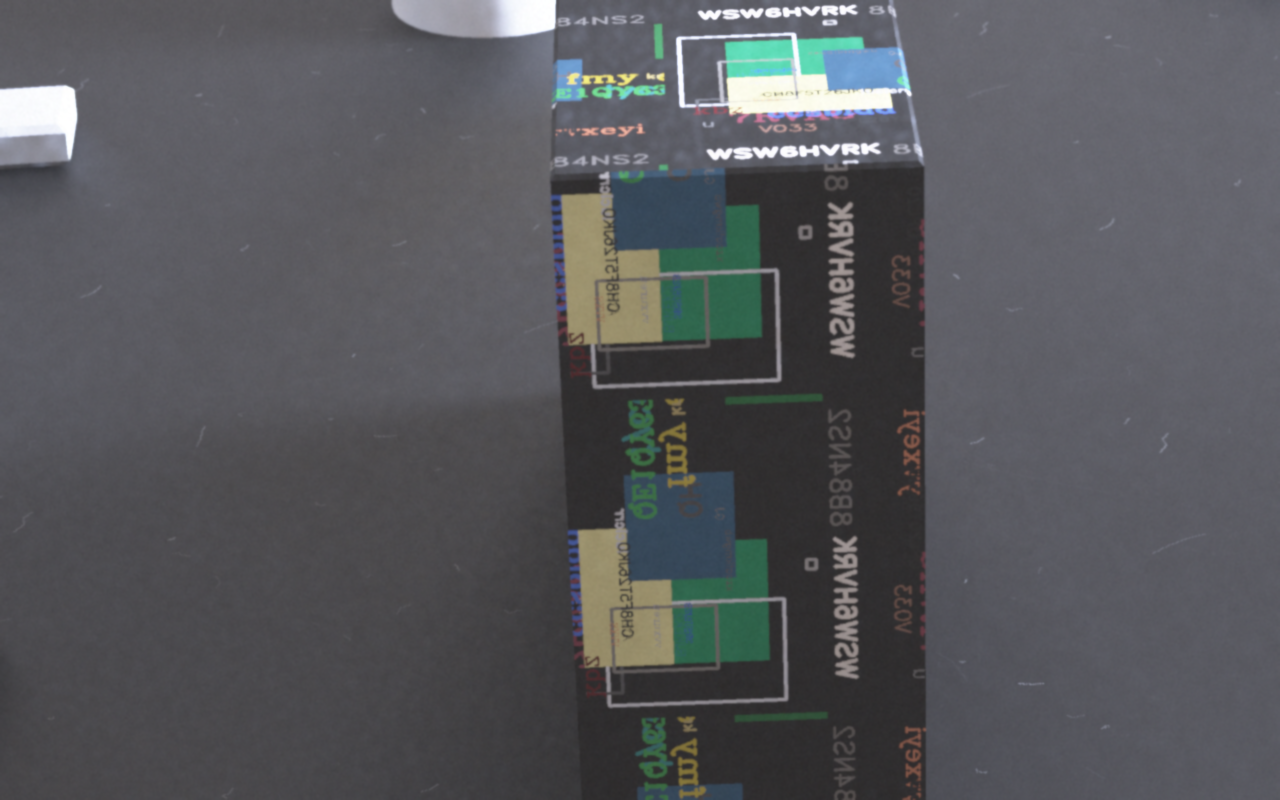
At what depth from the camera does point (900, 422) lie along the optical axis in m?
0.64

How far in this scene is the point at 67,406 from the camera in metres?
0.89

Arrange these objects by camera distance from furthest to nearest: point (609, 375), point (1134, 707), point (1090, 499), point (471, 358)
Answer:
point (471, 358)
point (1090, 499)
point (1134, 707)
point (609, 375)

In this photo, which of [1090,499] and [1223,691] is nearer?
[1223,691]

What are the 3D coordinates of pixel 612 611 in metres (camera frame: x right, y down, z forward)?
(-0.005, 0.036, 0.656)

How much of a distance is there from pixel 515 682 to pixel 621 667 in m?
0.12

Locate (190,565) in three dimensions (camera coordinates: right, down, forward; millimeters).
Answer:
(-97, 36, 824)

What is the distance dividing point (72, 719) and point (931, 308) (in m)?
0.26

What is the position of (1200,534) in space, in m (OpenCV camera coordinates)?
(0.120, 0.029, 0.820)

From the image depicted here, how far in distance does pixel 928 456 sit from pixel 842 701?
19.8 cm

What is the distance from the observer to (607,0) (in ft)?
2.26

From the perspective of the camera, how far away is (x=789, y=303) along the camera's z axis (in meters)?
0.63

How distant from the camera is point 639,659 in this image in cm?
66.0

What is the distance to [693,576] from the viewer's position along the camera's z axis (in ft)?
2.14

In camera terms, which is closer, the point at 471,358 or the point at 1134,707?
the point at 1134,707

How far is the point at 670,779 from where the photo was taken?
67.2cm

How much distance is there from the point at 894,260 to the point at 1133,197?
361mm

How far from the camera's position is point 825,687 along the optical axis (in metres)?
0.66

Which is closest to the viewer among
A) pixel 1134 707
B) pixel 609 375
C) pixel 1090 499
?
pixel 609 375

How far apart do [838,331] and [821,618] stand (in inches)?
2.15

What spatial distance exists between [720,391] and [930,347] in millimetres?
273

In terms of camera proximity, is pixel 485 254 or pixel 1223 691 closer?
pixel 1223 691

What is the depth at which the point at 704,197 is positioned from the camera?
2.037 feet
